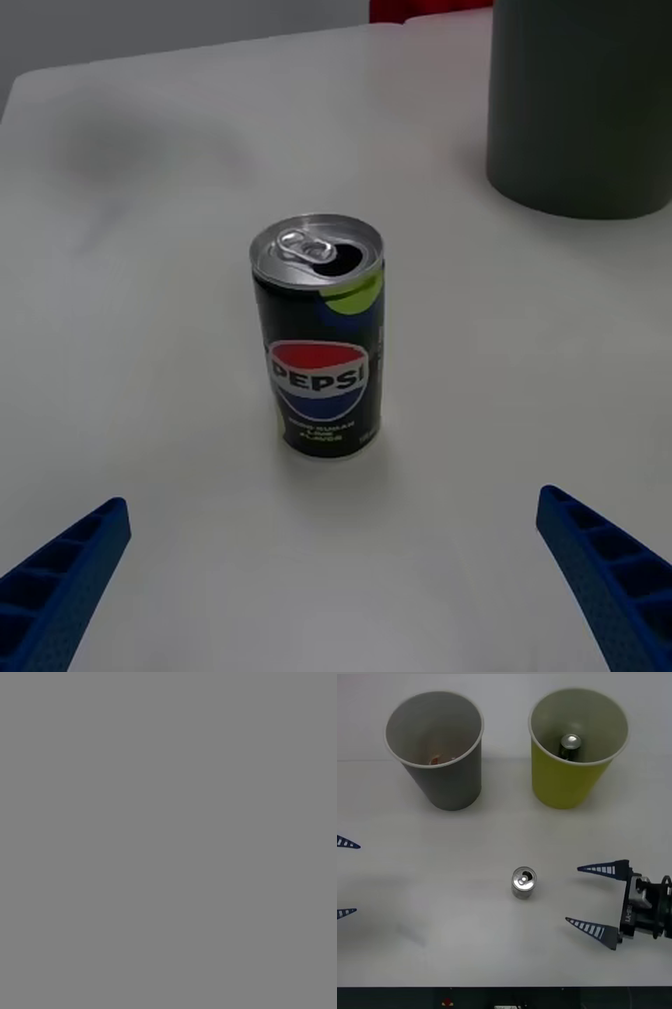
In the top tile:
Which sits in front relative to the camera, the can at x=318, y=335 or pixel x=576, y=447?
The can at x=318, y=335 is closer to the camera.
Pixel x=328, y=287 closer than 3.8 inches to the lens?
nope
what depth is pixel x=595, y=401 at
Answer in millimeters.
284 millimeters or so.
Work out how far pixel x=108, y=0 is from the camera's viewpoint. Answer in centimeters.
Pixel x=108, y=0 sits about 107.1 centimeters away.
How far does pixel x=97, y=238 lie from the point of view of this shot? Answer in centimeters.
Approximately 41.3 centimeters.
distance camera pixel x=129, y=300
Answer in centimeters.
35.3 centimeters.
